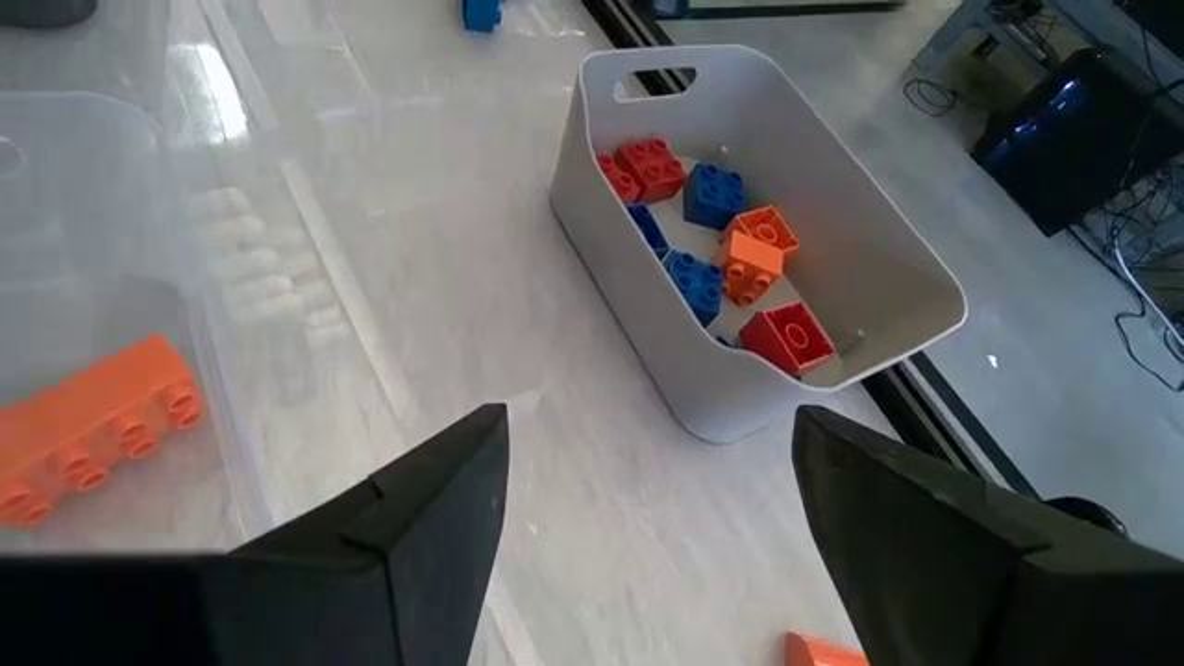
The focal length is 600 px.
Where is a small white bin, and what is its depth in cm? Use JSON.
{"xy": [877, 287], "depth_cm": 32.7}
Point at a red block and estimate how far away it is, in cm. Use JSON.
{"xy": [783, 333], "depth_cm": 28.5}
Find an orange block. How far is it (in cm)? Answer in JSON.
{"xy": [97, 419], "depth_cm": 17.9}
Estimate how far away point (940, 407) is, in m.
0.34
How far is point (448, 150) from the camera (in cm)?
34.2
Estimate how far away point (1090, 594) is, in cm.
5.0
